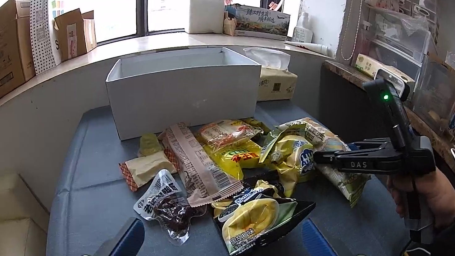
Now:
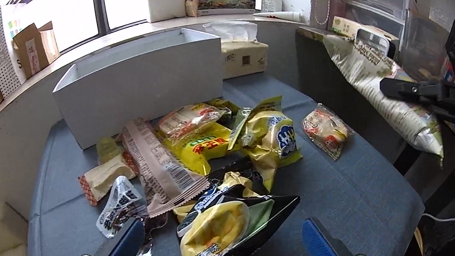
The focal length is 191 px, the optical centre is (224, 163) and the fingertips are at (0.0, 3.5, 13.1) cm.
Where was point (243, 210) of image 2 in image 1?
[275, 206]
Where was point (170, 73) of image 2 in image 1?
[211, 89]
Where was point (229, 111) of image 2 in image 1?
[262, 130]
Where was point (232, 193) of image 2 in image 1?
[266, 193]
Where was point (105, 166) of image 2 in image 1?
[148, 159]
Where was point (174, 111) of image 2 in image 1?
[215, 122]
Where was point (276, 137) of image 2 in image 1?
[299, 157]
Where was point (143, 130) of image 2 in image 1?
[187, 134]
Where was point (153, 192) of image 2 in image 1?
[194, 187]
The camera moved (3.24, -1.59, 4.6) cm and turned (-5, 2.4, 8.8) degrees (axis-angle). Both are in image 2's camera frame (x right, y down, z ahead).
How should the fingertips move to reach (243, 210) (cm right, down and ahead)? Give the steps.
Same point in image 1: (275, 206)
Lens distortion: small
Corrected for the turn = (275, 206) rotated by (5, -2.4, -8.8) degrees = (270, 181)
Parallax in y = 181 - 210 = -29 px
Pixels from centre = 181 - 163 = 18 px
Depth = (focal length * move down - pixels from centre * move ahead) / parallax = (191 * (-1.59) - 18 * 4.6) / (-29) = (-303.69 - 82.8) / (-29) = -386.49 / (-29) = 13.3 cm
Right of the camera = (x - centre x) * depth / focal length = (243 - 224) * 13.3 / 191 = 1.3 cm
Down from the camera = (y - centre y) * depth / focal length = (210 - 163) * 13.3 / 191 = 3.3 cm
From the fingertips = (right, down, depth) - fingertips = (1.3, 3.3, 13.3) - (0.0, 3.5, 13.1) = (1.3, -0.2, 0.2) cm
Would the fingertips close on that exact spot? yes
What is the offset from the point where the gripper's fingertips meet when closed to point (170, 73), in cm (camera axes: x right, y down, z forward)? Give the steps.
Same point in image 1: (211, 89)
Lens distortion: too large to triangulate
Estimated depth ~ 27.5 cm
Right of the camera ~ -8.6 cm
Down from the camera ~ -14.5 cm
From the fingertips = (right, down, depth) - fingertips = (-8.6, -14.5, 27.5) - (0.0, 3.5, 13.1) = (-8.6, -18.0, 14.4) cm
Would the fingertips close on that exact spot? no
